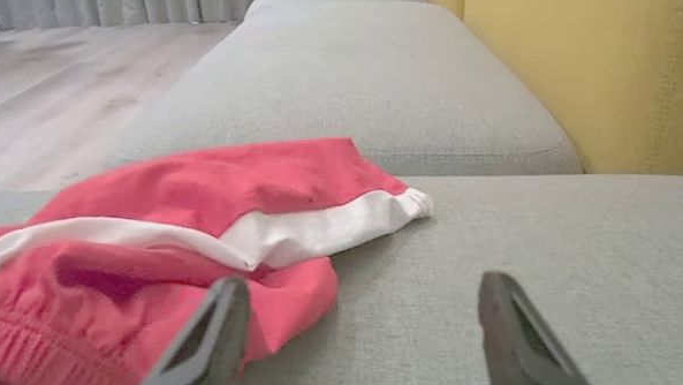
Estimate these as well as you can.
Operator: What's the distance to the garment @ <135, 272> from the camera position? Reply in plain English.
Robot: 20.2 cm.
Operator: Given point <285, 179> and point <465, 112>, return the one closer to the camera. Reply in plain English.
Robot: I'd say point <285, 179>.
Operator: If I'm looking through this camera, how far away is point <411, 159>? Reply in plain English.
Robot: It's roughly 61.7 cm from the lens.
